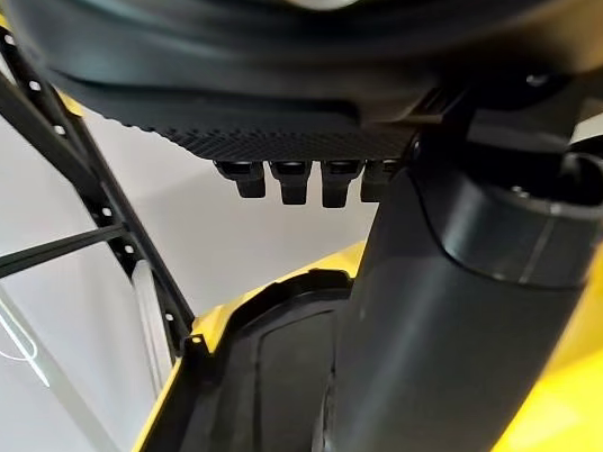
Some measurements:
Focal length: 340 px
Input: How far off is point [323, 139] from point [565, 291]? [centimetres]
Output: Around 5.2cm
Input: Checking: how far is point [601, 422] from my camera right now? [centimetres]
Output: Around 12.6cm
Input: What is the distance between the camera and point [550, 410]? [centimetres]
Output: Around 13.8cm
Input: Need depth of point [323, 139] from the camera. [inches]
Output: Around 3.0in
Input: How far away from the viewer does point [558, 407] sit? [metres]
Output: Around 0.138m
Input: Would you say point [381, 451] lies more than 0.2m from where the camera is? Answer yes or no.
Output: No
